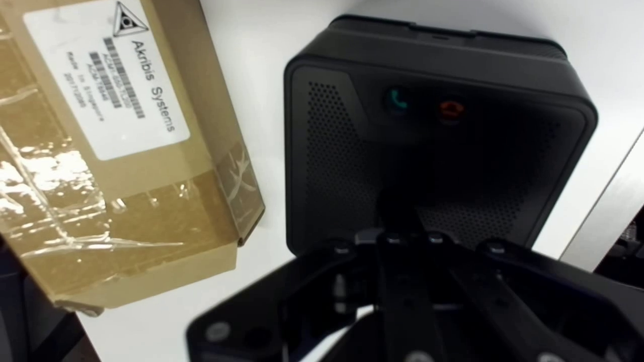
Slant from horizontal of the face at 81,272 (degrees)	33°
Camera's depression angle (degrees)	51°
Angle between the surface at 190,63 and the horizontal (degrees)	85°
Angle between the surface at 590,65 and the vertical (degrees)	90°
